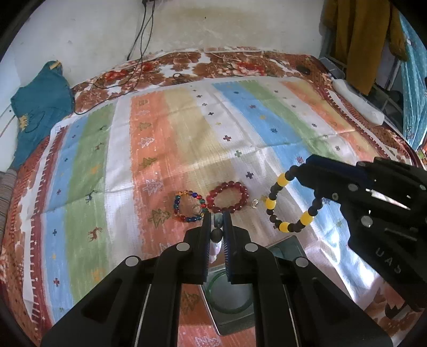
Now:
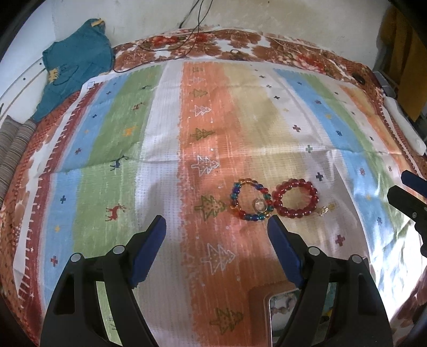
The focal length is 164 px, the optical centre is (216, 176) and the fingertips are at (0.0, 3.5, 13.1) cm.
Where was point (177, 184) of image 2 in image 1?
[134, 205]
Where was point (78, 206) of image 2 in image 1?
[67, 235]
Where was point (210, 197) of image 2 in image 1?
[158, 210]
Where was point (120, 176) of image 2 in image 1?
[93, 206]
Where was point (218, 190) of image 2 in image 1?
[164, 204]
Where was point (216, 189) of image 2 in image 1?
[162, 203]
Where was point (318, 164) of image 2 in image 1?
[248, 164]
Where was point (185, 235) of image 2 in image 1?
[144, 240]
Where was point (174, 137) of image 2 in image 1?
[128, 168]
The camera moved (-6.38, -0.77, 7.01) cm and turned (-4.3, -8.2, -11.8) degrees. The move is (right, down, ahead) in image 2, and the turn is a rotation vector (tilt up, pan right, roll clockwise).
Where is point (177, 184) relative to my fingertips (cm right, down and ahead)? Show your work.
Same point in image 1: (134, 205)
Lens distortion: too large to triangulate
Depth: about 22.8 cm
Right of the camera = (x - centre x) * depth / focal length = (177 - 216) * 22.8 / 164 = -5.4 cm
Down from the camera = (y - centre y) * depth / focal length = (184 - 176) * 22.8 / 164 = 1.1 cm
Offset = (right, down, depth) - fingertips = (-5.4, 1.1, 22.8) - (0.0, 3.5, 13.1) = (-5.4, -2.4, 9.7) cm
Between the fingers? no
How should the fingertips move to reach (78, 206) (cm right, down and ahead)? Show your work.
Same point in image 1: (67, 235)
Lens distortion: too large to triangulate
Depth: about 19.5 cm
Right of the camera: about -22.7 cm
Down from the camera: about 5.0 cm
Offset = (right, down, depth) - fingertips = (-22.7, 5.0, 19.5) - (0.0, 3.5, 13.1) = (-22.7, 1.5, 6.4) cm
Between the fingers? no
